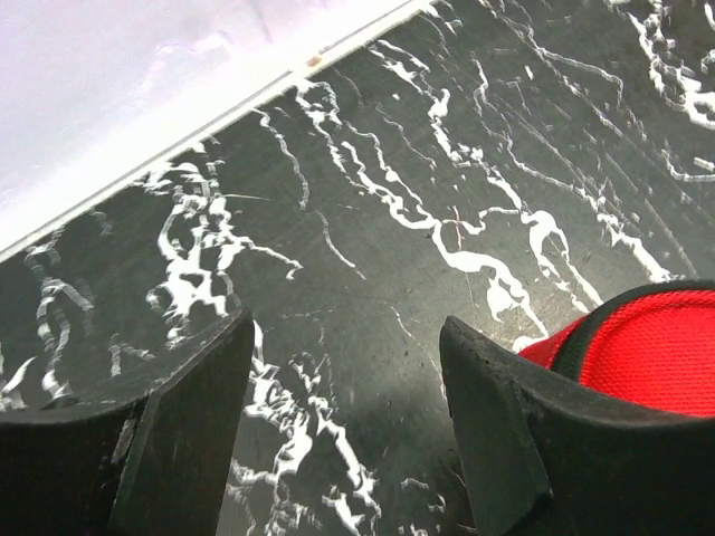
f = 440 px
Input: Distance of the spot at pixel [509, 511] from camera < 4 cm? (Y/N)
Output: N.
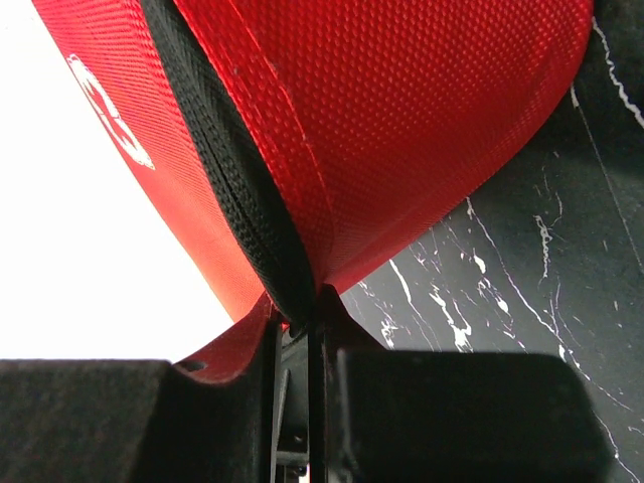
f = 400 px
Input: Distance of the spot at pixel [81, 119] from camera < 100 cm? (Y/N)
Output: Y.
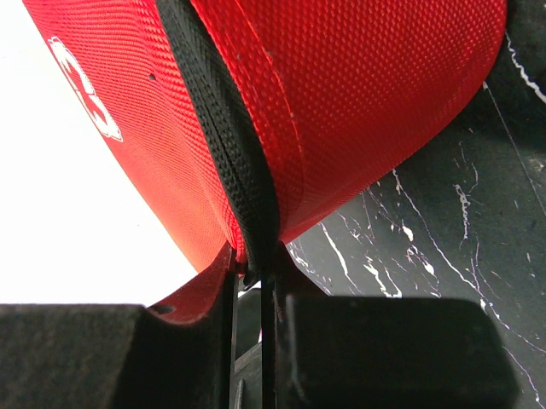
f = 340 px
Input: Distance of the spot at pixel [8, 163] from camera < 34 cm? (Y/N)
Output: N.
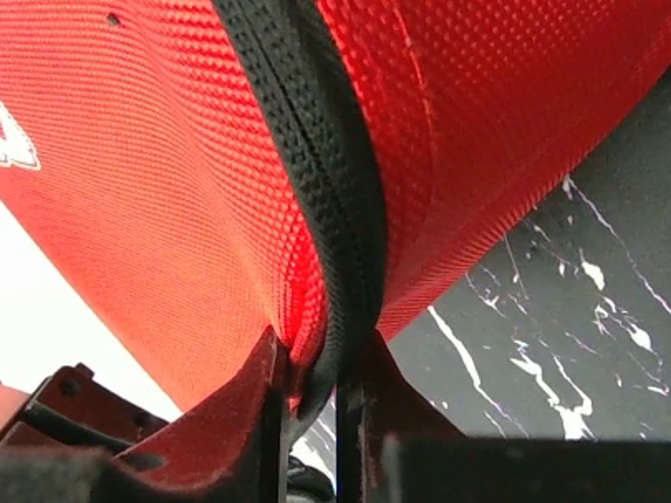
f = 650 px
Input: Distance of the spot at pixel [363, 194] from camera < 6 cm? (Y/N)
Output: N.
